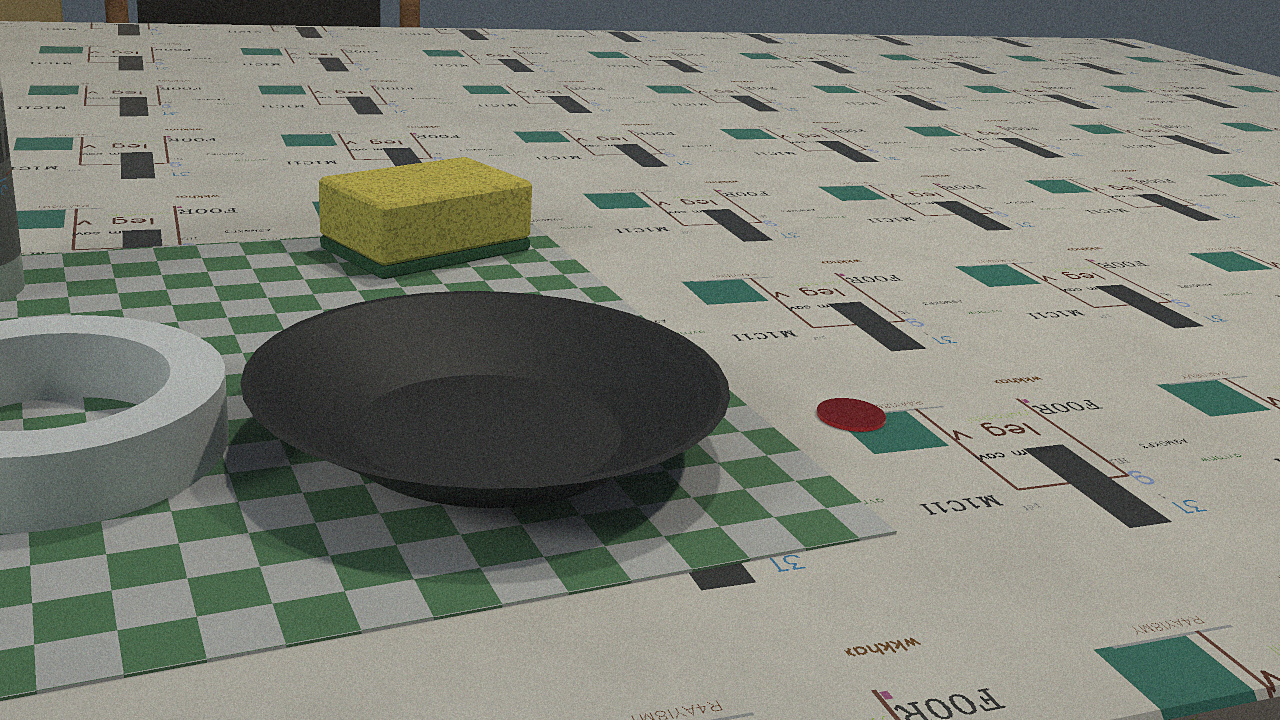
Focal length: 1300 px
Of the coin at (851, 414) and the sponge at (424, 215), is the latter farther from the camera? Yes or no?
Yes.

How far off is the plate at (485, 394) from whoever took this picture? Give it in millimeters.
About 470 mm.

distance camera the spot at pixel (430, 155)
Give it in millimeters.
About 799 mm.

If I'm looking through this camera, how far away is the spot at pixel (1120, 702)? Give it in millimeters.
About 336 mm.

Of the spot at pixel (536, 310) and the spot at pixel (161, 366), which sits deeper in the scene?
The spot at pixel (536, 310).

